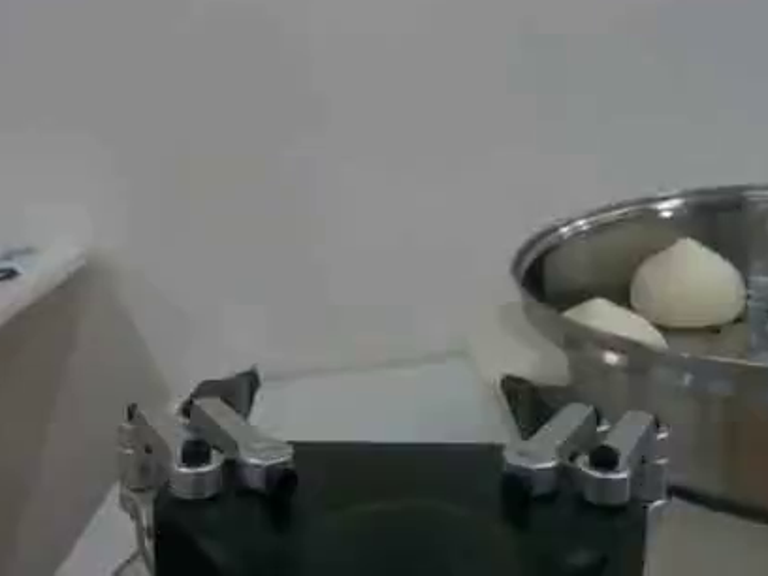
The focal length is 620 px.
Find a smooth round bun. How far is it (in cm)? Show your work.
Pixel: (688, 287)
Opposite edges: (688, 240), (688, 328)
Apparent span = 328 - 240 = 88 px
Physical span ≈ 6.3 cm
Depth = focal length · physical span / apparent span = 620 · 6.3 / 88 = 44.4 cm
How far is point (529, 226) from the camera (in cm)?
73.0
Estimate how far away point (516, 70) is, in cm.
68.4
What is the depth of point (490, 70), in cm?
68.6
